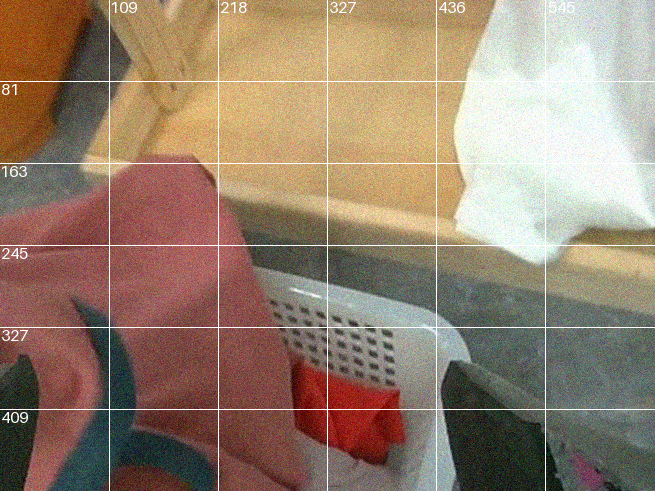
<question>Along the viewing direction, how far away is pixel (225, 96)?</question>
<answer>Approximately 64.5cm.</answer>
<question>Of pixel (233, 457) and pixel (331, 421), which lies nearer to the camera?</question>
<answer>Pixel (233, 457).</answer>
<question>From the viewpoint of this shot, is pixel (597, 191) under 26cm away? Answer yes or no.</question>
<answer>No.</answer>
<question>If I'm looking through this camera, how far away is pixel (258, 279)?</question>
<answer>Approximately 43.4cm.</answer>
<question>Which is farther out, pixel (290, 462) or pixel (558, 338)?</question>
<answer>Pixel (558, 338).</answer>
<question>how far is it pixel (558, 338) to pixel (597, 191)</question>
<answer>Approximately 10.0cm.</answer>
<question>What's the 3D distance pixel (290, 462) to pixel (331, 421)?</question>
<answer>Approximately 5.4cm.</answer>
